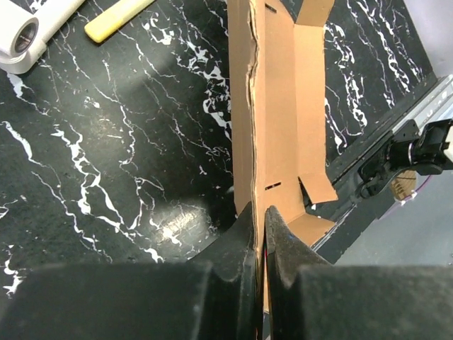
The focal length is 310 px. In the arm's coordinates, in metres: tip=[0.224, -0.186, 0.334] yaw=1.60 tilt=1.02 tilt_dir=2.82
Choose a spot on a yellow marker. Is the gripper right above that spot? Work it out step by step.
Yellow marker: pixel (102, 26)
Going straight down, the gripper lands at: (153, 194)
Gap right in the image ≈ -0.071 m
Gap up in the image ≈ 0.214 m
Image right, in the arm's axes = (cos(yaw), sin(yaw)) = (cos(1.60), sin(1.60)) = (-0.029, 1.000)
Image up, in the arm's axes = (-sin(yaw), cos(yaw)) = (-1.000, -0.029)
Move = gap right · image right + gap up · image up = -0.071 · (-0.029, 1.000) + 0.214 · (-1.000, -0.029) = (-0.212, -0.077) m
Target = tip + move = (0.224, -0.186) + (-0.212, -0.077) = (0.012, -0.263) m
Length of the move = √((-0.212)² + (-0.077)²) = 0.226 m
Lined up (within 0.02 m)? 0.226 ≥ 0.02, so no
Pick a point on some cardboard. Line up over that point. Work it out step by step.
Cardboard: pixel (296, 92)
Going straight down, the gripper lands at: (153, 194)
Gap right in the image ≈ 0.194 m
Gap up in the image ≈ 0.156 m
Image right, in the arm's axes = (cos(yaw), sin(yaw)) = (cos(1.60), sin(1.60)) = (-0.029, 1.000)
Image up, in the arm's axes = (-sin(yaw), cos(yaw)) = (-1.000, -0.029)
Move = gap right · image right + gap up · image up = 0.194 · (-0.029, 1.000) + 0.156 · (-1.000, -0.029) = (-0.162, 0.189) m
Target = tip + move = (0.224, -0.186) + (-0.162, 0.189) = (0.062, 0.003) m
Length of the move = √((-0.162)² + 0.189²) = 0.249 m
Lined up already (within 0.02 m)? 0.249 ≥ 0.02, so no
